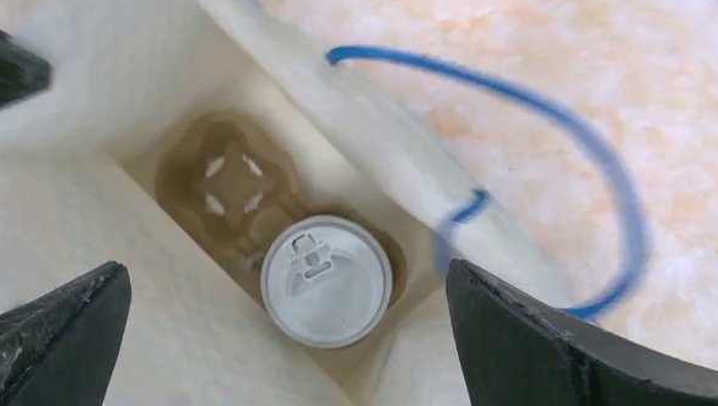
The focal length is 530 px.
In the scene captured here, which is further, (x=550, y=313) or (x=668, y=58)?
(x=668, y=58)

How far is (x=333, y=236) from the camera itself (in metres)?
0.357

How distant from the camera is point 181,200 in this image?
450 millimetres

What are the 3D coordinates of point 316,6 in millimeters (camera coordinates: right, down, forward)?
(-40, -179, 478)

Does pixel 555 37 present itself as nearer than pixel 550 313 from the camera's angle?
No

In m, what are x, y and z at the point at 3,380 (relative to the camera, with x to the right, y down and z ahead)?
(-0.056, 0.028, 0.078)

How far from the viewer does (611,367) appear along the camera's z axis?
8.0cm

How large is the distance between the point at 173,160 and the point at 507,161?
0.297 m

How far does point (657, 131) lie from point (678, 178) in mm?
46

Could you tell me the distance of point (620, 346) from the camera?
0.092m

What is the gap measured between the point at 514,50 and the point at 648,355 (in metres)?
0.449

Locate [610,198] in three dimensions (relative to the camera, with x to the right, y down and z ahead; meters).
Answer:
(0.223, -0.005, 0.500)

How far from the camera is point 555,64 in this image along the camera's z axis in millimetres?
499

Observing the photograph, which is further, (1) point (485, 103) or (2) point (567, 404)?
(1) point (485, 103)

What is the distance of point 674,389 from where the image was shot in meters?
0.068

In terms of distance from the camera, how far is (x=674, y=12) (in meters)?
0.512

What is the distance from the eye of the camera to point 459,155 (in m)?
0.487

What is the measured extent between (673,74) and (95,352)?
545 millimetres

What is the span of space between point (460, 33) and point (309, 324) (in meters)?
0.299

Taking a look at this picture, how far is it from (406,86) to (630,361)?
42.1cm

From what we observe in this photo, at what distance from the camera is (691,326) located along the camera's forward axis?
50.2 centimetres
